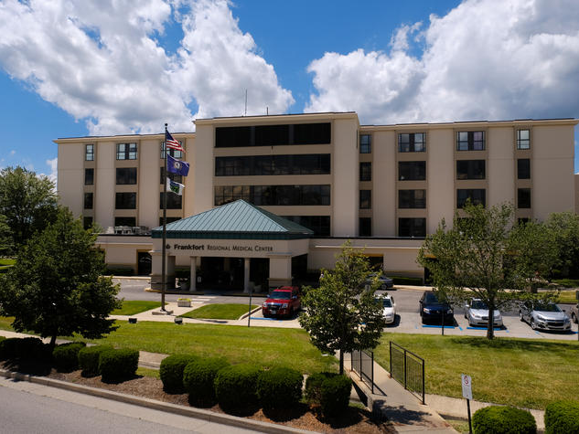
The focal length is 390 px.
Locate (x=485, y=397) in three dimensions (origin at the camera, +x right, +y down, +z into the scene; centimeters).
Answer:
(575, 532, 1157)

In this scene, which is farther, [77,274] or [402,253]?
[402,253]

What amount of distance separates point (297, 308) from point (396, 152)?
1091 inches

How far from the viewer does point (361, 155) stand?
158ft

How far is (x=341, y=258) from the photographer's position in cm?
1197

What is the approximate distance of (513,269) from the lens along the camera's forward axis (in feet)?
59.4

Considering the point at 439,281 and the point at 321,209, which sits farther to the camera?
the point at 321,209

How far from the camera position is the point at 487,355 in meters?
15.7

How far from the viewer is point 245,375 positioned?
10.4 metres

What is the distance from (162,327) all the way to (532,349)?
17.4 m

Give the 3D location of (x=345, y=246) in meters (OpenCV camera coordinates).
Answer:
(1.63, 0.85, 11.51)

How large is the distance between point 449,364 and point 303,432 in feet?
25.3

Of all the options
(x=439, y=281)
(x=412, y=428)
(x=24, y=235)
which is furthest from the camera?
(x=24, y=235)

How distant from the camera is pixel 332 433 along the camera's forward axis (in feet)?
30.1

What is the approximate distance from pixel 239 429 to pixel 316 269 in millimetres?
33307

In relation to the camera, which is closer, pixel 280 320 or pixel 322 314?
pixel 322 314

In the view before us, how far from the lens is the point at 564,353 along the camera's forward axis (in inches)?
632

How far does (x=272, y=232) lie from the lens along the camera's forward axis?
110 ft

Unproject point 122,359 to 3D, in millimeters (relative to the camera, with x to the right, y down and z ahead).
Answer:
(-5199, 4430, 12276)

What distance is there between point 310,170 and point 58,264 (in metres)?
33.9

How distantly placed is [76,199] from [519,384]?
56470mm

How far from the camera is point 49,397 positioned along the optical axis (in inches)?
455

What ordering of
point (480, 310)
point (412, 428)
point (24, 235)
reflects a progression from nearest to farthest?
point (412, 428)
point (480, 310)
point (24, 235)
